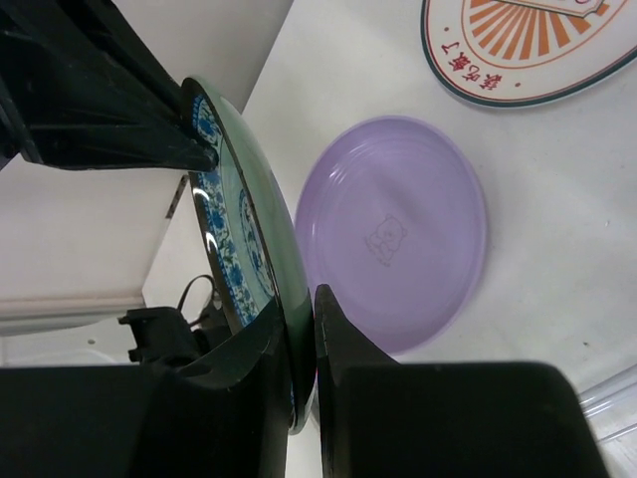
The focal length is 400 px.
Depth comparison between pixel (20, 102) and pixel (387, 457): which is farther?
Answer: pixel (20, 102)
Report the depth value at pixel (292, 305).
Answer: 11.1 cm
For this image, determine the depth of pixel (611, 242).
Answer: 22.8 cm
Checking: how far is pixel (20, 102) from pixel (322, 81)?
Answer: 30.8 cm
In this image, is pixel (283, 70) over 36 cm away from the camera? Answer yes or no.
Answer: yes
In terms of depth, which comes first from the camera: pixel (322, 81) or pixel (456, 202)?
Answer: pixel (456, 202)
Estimate how far pixel (611, 242) lies from pixel (387, 457) in the physical scene.
Answer: 25.9 cm
Distance, pixel (292, 305) to pixel (456, 202)?
Answer: 21.9 cm
